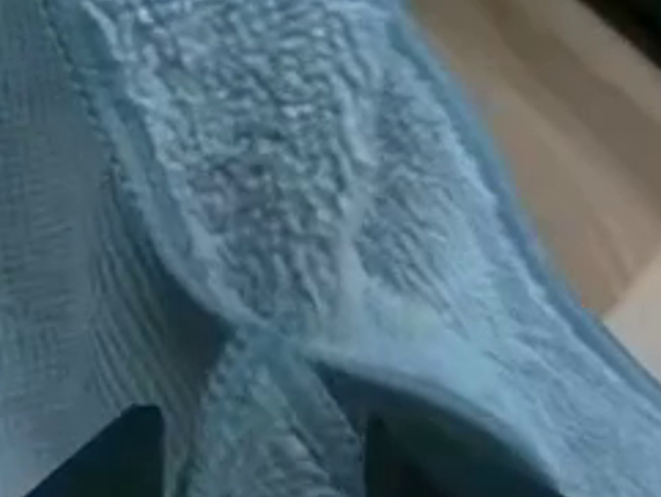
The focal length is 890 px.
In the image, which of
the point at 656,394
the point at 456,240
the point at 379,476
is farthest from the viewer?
the point at 656,394

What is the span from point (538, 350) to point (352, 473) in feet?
0.182

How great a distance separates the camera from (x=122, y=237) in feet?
0.434

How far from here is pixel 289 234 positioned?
0.115 metres

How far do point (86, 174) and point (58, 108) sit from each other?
0.042 feet

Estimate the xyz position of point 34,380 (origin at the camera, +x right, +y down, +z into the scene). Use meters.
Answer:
(-0.048, 0.021, 0.139)

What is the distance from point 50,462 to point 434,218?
71mm

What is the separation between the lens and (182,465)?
0.118 metres

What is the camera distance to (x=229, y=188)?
0.114m

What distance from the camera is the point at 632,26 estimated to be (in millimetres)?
181

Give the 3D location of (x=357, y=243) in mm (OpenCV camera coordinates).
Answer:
(3, -1, 126)

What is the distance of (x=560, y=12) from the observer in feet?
0.597

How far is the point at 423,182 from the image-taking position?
0.133 metres

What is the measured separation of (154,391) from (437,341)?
0.136 feet

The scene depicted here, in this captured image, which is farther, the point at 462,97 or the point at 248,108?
the point at 462,97

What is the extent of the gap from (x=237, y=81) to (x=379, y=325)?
0.038 metres

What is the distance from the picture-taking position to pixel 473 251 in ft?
0.480

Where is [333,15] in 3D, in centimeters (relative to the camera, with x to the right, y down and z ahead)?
(0.0, -2.9, 11.6)

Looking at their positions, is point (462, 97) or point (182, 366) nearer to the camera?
point (182, 366)

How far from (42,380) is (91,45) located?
57mm

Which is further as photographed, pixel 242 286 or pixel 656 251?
pixel 656 251

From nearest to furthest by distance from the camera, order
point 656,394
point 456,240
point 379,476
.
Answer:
point 379,476
point 456,240
point 656,394

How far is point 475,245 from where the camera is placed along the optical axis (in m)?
0.149
